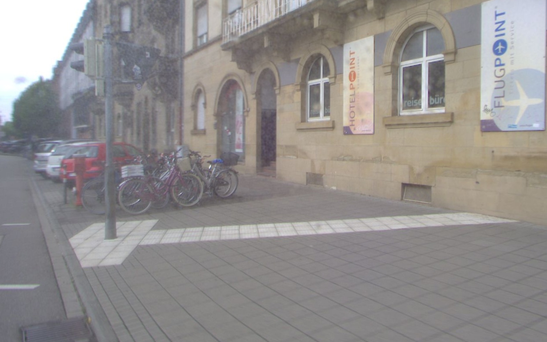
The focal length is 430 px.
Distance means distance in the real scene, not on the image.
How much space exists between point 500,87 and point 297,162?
6.47 m

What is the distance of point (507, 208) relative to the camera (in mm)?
7151

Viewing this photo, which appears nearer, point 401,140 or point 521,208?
point 521,208

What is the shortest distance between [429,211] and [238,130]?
33.6 feet

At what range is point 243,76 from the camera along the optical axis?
15.7 meters

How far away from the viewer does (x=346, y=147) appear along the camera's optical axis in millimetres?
10709

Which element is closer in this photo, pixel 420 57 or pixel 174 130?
pixel 420 57

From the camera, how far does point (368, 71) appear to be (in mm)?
9937

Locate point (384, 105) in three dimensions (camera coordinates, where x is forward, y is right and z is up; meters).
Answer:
(9.54, 2.51, 1.42)

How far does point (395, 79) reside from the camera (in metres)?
9.34

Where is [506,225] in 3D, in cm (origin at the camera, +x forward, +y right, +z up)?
(677, 371, -84)

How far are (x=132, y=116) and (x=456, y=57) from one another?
28.3 metres

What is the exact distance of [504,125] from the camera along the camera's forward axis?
23.4 feet

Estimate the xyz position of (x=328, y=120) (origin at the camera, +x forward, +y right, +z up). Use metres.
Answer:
(11.72, 1.53, 1.34)

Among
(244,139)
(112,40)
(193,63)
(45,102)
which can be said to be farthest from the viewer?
(45,102)

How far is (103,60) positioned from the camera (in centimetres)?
683

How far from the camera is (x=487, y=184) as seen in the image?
7.47 metres

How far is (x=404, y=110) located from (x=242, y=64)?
723 cm

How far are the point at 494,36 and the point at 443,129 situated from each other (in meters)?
1.82

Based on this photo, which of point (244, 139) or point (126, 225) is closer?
point (126, 225)

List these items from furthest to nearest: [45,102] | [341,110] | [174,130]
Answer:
[45,102] > [174,130] > [341,110]

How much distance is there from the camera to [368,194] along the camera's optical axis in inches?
398

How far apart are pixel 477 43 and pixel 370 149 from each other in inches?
132
